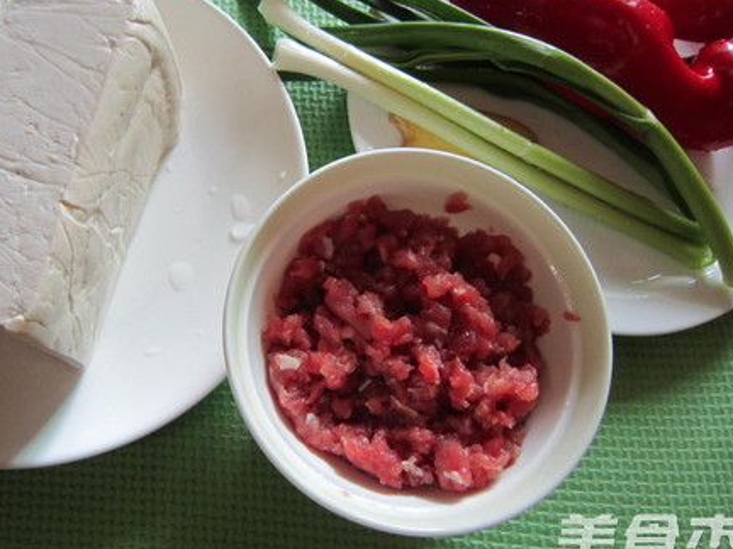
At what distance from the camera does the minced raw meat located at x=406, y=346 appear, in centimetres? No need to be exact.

29 centimetres

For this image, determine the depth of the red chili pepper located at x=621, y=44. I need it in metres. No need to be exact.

0.38 metres

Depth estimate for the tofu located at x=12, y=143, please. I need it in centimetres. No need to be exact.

31 centimetres

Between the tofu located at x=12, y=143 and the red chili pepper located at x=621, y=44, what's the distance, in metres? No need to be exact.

0.24 metres

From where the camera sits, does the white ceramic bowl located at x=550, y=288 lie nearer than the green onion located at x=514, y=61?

yes

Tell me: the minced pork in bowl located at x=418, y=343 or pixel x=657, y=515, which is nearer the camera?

the minced pork in bowl located at x=418, y=343

